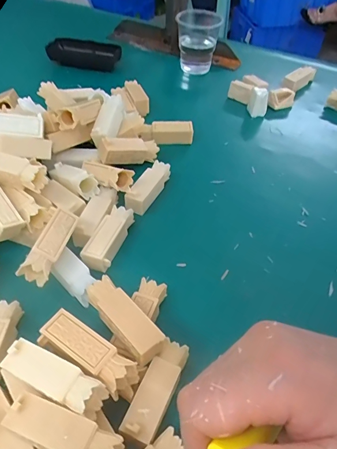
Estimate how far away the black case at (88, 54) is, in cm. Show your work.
Edge pixels: (45, 49), (120, 58)
True size ≈ 12.1 cm
Size in the image = √((120 - 45)² + (58 - 49)²) = 76 px
Focal length ≈ 360 px
Depth = focal length · true size / size in the image = 360 · 12.1 / 76 = 57.3 cm
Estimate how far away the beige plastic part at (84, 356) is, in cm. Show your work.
Edge pixels: (42, 326), (134, 393)
True size ≈ 7.0 cm
Size in the image = √((134 - 42)² + (393 - 326)²) = 114 px
Depth = focal length · true size / size in the image = 360 · 7.0 / 114 = 22.1 cm
